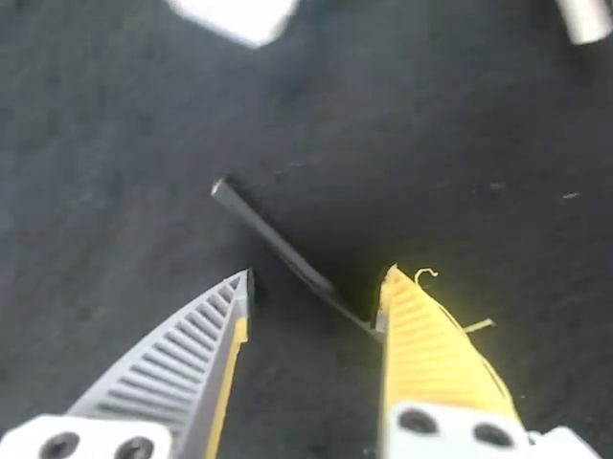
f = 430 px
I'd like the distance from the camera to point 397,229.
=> Approximately 4.4 in.
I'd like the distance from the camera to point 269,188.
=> Approximately 4.1 in.
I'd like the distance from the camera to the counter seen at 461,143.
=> Approximately 4.1 in.
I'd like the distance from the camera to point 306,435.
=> Approximately 5.4 in.
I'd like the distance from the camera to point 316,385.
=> Approximately 5.1 in.
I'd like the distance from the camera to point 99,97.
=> Approximately 3.7 in.
